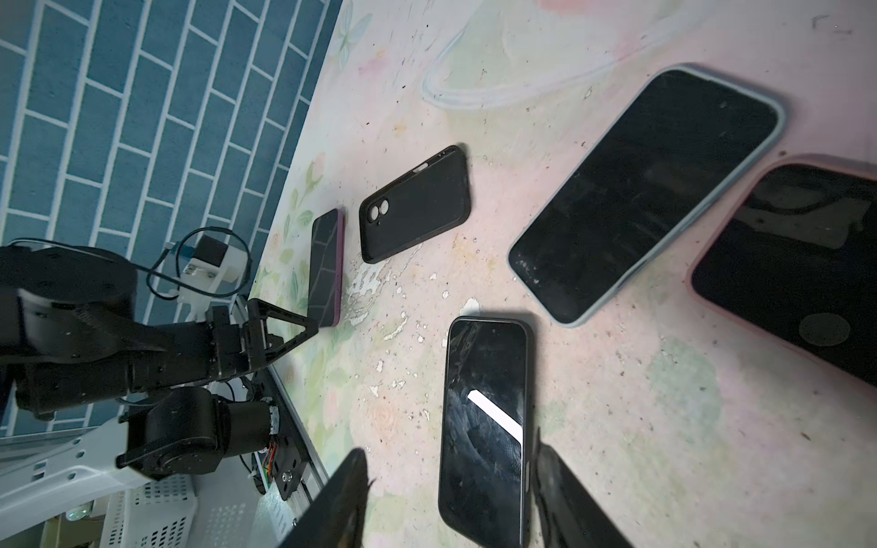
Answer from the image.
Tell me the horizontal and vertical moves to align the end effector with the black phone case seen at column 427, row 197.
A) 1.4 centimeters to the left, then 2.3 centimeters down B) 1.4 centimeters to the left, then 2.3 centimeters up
B
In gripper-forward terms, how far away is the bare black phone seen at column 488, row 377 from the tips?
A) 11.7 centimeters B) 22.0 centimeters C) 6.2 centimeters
A
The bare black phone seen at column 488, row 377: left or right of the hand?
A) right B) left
A
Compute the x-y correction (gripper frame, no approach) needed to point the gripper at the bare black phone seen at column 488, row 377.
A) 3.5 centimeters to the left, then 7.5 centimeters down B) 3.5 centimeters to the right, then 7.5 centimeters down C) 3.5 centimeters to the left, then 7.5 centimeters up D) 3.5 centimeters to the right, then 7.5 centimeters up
B
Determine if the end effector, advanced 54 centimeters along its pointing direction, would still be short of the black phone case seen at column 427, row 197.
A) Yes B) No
B
